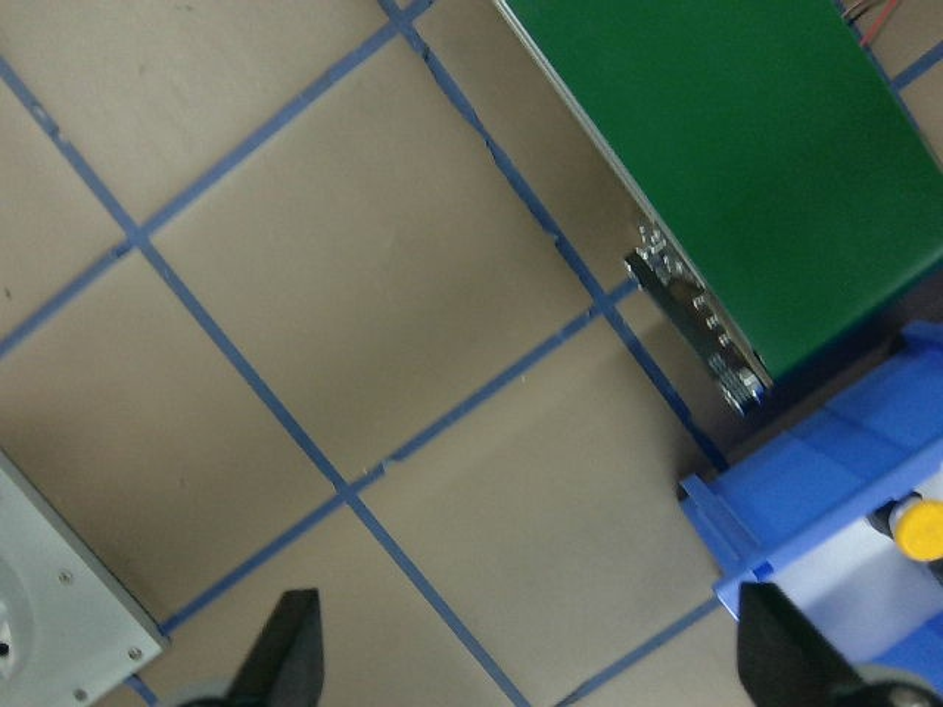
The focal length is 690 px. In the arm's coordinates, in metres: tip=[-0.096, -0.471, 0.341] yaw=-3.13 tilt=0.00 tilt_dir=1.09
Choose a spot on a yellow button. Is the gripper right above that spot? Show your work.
Yellow button: pixel (918, 530)
Going straight down, the gripper lands at: (493, 378)
Offset right in the picture ≈ 0.250 m
Offset up in the picture ≈ -0.082 m
Picture right, in the arm's axes = (cos(yaw), sin(yaw)) = (cos(-3.13), sin(-3.13)) = (-1.000, -0.012)
Picture up, in the arm's axes = (-sin(yaw), cos(yaw)) = (0.012, -1.000)
Move = offset right * picture right + offset up * picture up = 0.250 * (-1.000, -0.012) + (-0.082) * (0.012, -1.000) = (-0.251, 0.079) m
Target = tip + move = (-0.096, -0.471) + (-0.251, 0.079) = (-0.347, -0.392) m
Distance to move = sqrt((-0.251)^2 + 0.079^2) = 0.263 m
Lined up (within 0.02 m)? 0.263 >= 0.02, so no
